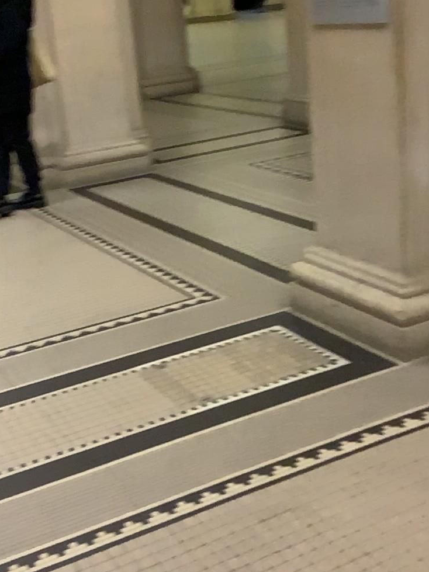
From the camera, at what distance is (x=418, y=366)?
330cm

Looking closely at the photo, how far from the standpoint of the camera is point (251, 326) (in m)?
3.78

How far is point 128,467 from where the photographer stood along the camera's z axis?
2.79m

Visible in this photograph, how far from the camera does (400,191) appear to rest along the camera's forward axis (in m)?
3.37

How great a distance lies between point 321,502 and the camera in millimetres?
2542

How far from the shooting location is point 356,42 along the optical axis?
10.9ft

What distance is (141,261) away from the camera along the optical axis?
4712 mm

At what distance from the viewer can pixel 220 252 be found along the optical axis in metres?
4.74

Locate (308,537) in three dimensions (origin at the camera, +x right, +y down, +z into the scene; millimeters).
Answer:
(238, 639, 2394)

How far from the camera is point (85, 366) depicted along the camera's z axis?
3543mm
